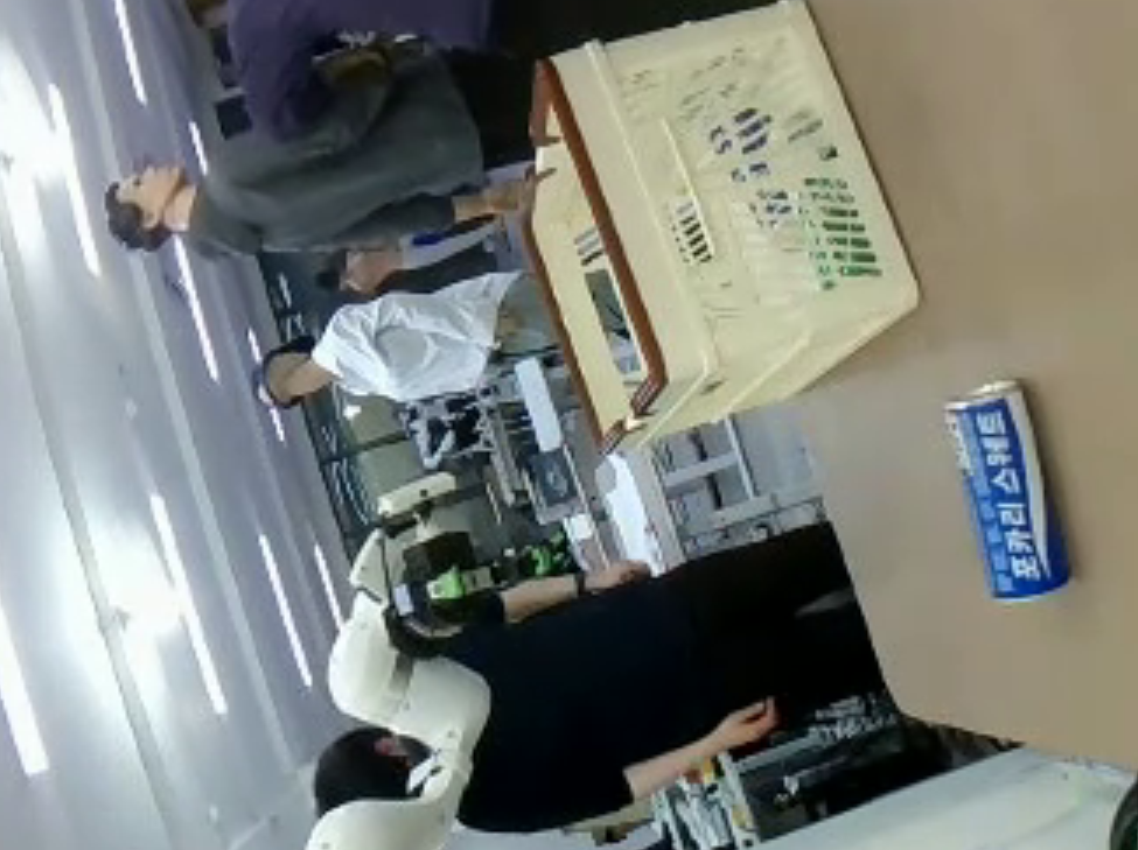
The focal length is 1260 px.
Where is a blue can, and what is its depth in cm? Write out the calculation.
Position in the image: (1020, 536)
Opposite edges: (982, 390), (1035, 596)
Size in pixels = √((1035 − 982)² + (596 − 390)²) = 213 px
Actual size ≈ 13.6 cm
Distance = focal length × actual size ÷ size in pixels = 1260 × 13.6 ÷ 213 = 80.5 cm
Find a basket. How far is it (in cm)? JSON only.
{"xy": [716, 229], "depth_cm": 84.6}
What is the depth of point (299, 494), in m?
5.99
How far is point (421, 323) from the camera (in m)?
3.36
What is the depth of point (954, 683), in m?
1.08
